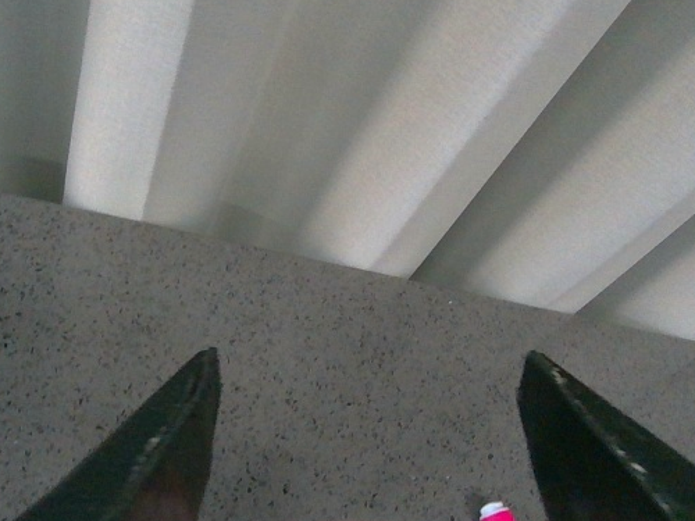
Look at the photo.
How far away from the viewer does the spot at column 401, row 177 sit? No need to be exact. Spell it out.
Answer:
Thirty-two centimetres
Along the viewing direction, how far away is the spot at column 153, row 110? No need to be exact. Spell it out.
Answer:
Twenty-six centimetres
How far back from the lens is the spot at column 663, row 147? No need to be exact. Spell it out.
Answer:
Thirty-three centimetres
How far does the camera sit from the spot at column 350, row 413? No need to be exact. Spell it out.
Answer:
Thirty centimetres
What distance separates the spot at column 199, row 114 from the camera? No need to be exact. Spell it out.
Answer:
Twenty-eight centimetres
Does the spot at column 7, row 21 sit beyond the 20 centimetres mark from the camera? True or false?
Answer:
True
